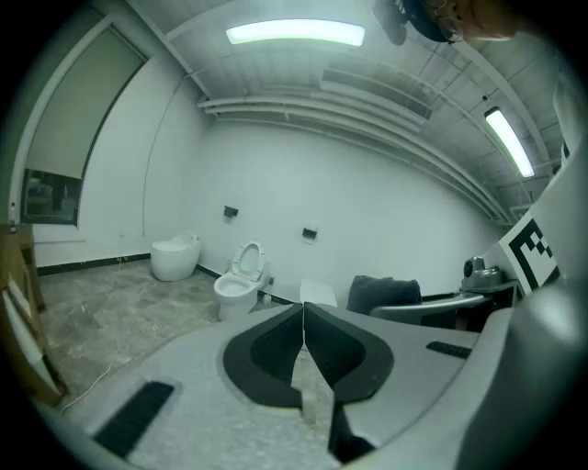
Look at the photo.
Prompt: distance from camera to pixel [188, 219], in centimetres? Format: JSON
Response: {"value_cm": 191.5}

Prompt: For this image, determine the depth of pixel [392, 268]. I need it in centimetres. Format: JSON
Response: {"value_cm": 169.2}

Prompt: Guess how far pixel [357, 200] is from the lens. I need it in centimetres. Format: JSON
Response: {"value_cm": 173.4}

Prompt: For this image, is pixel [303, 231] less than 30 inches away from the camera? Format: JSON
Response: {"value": false}

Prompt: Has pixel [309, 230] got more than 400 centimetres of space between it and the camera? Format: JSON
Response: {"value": false}

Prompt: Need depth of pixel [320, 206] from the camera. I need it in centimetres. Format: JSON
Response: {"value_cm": 177.8}

